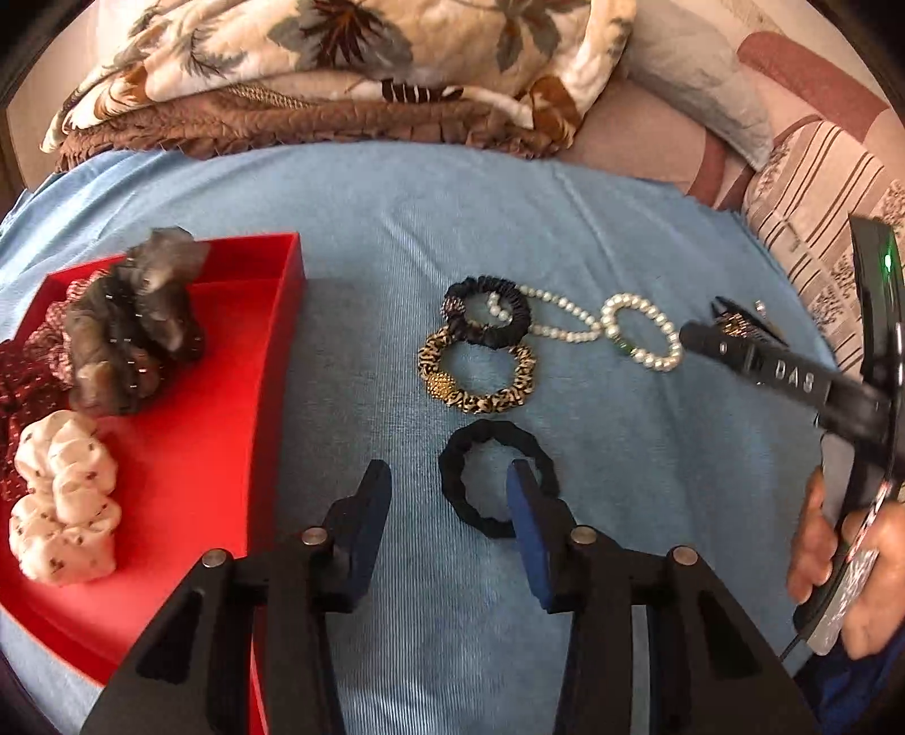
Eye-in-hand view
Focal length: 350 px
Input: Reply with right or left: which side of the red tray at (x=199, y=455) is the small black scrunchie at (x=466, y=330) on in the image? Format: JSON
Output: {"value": "right"}
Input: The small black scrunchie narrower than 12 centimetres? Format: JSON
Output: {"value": true}
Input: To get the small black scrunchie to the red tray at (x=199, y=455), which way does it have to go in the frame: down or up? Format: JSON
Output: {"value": "down"}
